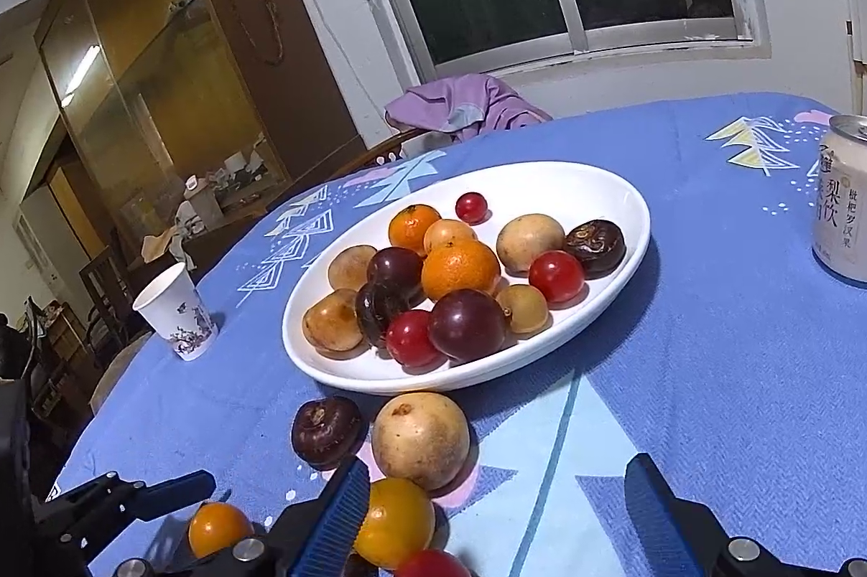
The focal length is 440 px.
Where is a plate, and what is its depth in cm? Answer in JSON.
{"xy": [574, 193], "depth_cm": 32.7}
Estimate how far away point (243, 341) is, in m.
0.367
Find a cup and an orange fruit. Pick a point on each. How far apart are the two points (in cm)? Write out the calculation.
Cup: at (167, 303), depth ≈ 33.5 cm
Orange fruit: at (462, 264), depth ≈ 25.0 cm
Offset in the image plane ≈ 29.7 cm
Depth offset = 33.5 − 25.0 = 8.5 cm
Straight-line distance = √(offset in the image plane² + depth offset²) = √(29.7² + 8.5²) = 30.9 cm
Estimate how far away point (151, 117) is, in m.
1.109
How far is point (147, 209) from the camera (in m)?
1.395
